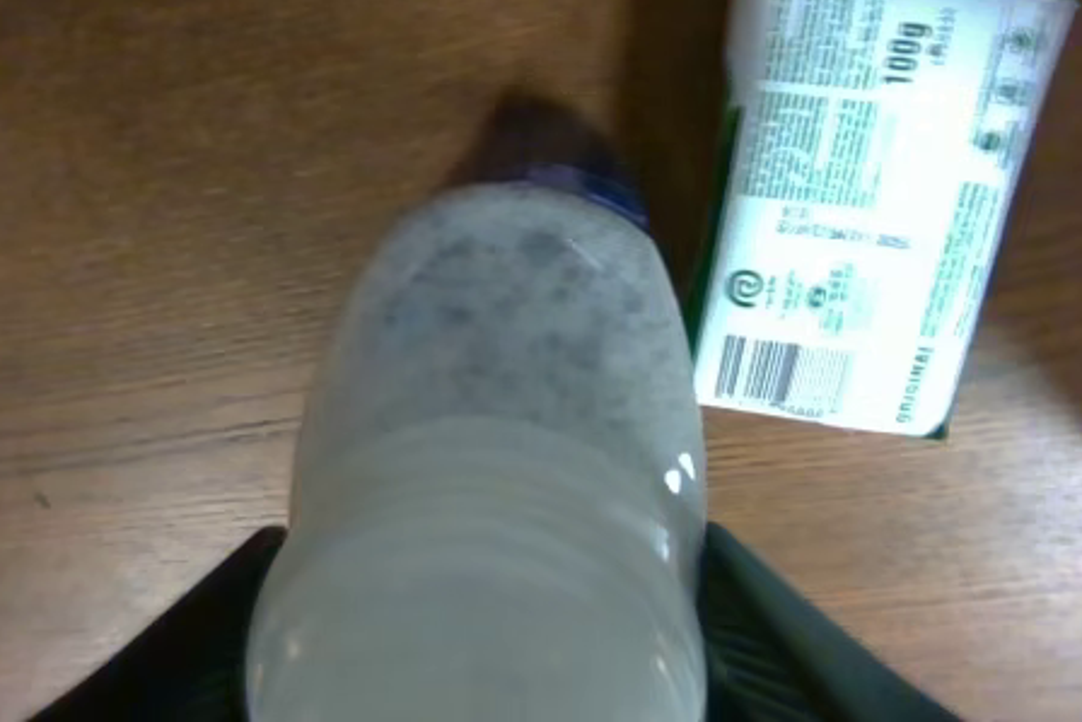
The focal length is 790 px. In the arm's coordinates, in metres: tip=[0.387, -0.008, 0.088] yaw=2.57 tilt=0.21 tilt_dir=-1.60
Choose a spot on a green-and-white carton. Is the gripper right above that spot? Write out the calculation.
Green-and-white carton: pixel (889, 68)
Spot straight below the gripper: (539, 322)
Offset right in the picture ≈ 0.062 m
Offset up in the picture ≈ 0.059 m
Picture right, in the arm's axes = (cos(yaw), sin(yaw)) = (cos(2.57), sin(2.57)) = (-0.841, 0.541)
Picture up, in the arm's axes = (-sin(yaw), cos(yaw)) = (-0.541, -0.841)
Move = offset right · picture right + offset up · picture up = 0.062 · (-0.841, 0.541) + 0.059 · (-0.541, -0.841) = (-0.084, -0.016) m
Goal = tip + move = (0.387, -0.008) + (-0.084, -0.016) = (0.303, -0.024) m
Distance to move = √((-0.084)² + (-0.016)²) = 0.086 m
Lined up (within 0.02 m)? 0.086 ≥ 0.02, so no
